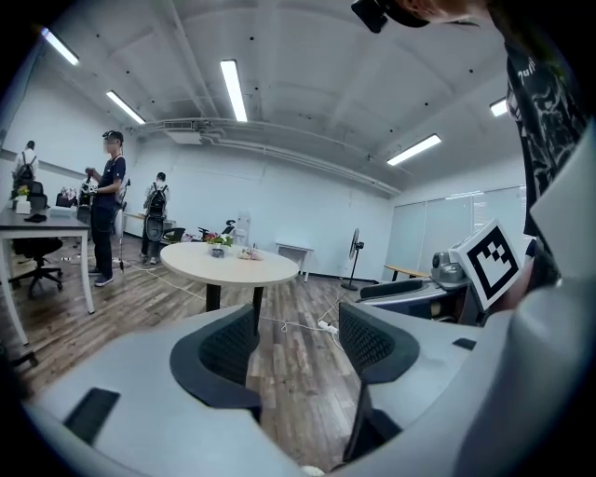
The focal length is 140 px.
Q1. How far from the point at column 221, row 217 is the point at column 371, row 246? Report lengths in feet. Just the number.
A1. 14.2

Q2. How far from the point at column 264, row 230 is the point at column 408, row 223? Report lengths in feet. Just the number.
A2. 12.8

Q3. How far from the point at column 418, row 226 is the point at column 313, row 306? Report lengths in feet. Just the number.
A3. 10.6

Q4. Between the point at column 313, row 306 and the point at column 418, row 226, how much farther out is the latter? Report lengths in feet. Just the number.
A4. 2.9

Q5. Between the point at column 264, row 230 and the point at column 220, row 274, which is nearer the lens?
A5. point at column 220, row 274

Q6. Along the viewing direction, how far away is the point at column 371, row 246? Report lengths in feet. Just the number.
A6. 13.3

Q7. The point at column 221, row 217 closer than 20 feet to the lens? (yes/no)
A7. yes

